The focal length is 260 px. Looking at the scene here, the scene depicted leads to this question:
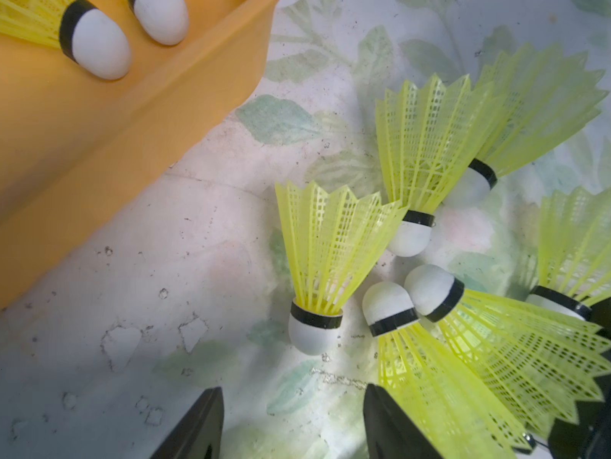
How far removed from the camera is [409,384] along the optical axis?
0.415ft

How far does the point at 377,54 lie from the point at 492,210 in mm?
125

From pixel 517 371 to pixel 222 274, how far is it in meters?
0.151

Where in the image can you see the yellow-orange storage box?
(54, 139)

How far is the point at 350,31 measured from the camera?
18.0cm

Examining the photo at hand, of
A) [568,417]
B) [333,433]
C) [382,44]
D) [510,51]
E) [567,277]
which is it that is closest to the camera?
[568,417]

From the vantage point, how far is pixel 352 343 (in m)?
0.146

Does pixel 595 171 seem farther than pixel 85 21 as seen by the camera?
Yes

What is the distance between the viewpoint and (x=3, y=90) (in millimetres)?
126

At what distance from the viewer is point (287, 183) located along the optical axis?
15.1 centimetres

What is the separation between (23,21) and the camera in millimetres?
121

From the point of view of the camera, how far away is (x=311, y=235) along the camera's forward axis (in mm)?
123

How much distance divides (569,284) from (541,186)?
0.220 ft

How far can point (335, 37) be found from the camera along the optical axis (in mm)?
176

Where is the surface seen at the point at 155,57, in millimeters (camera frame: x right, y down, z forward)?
(-85, -90, 147)

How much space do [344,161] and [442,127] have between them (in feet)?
0.176

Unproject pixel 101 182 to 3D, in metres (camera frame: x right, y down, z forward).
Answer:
(-0.077, -0.017, 0.094)

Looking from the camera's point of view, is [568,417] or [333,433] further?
[333,433]
